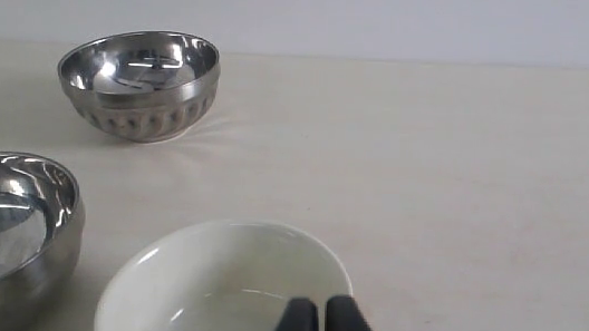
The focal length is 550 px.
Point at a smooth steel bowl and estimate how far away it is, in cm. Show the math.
Position in the image: (16, 234)
Edges: (28, 153), (28, 323)
Apparent span = 323 - 153 = 170 px
Real span ≈ 10.8 cm
Depth = focal length × real span / apparent span = 550 × 10.8 / 170 = 34.9 cm
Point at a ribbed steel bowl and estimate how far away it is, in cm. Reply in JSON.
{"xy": [142, 83], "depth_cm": 53.3}
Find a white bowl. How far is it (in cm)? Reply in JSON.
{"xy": [222, 313], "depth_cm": 34.4}
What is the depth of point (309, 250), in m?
0.322
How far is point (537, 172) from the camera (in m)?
0.478
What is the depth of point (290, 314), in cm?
10.6
